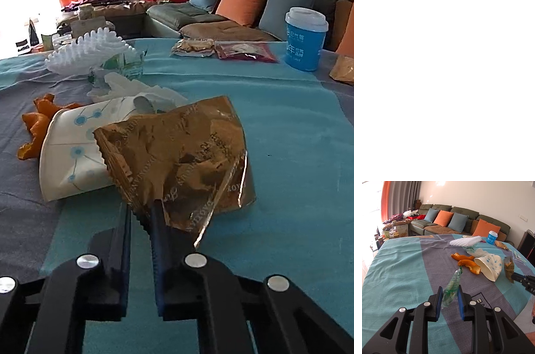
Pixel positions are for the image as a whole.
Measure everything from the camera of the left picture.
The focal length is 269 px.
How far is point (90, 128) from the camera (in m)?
0.189
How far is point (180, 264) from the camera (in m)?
0.074
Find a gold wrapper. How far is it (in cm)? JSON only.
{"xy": [180, 157], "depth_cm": 12.7}
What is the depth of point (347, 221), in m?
0.131
